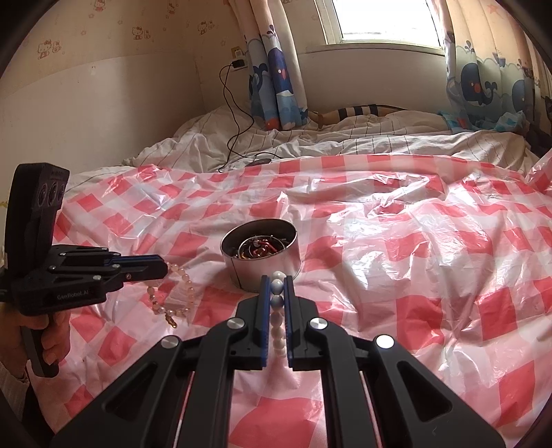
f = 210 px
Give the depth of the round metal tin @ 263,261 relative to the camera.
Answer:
approx. 0.230 meters
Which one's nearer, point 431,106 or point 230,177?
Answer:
point 230,177
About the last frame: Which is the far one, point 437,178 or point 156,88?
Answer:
point 156,88
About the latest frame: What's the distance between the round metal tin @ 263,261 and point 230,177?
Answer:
approx. 0.436 meters
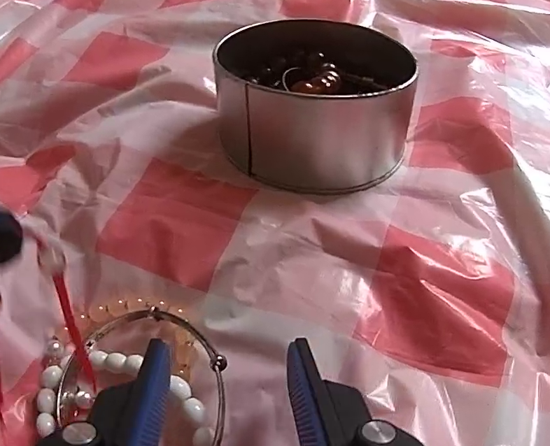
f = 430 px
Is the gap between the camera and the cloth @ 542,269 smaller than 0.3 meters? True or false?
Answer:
true
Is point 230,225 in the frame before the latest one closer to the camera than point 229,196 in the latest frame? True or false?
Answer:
false
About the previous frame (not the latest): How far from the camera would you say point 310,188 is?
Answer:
approx. 0.409 meters
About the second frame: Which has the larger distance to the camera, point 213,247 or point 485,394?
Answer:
point 213,247
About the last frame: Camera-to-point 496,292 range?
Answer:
approx. 0.148 meters
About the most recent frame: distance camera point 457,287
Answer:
approx. 0.149 meters
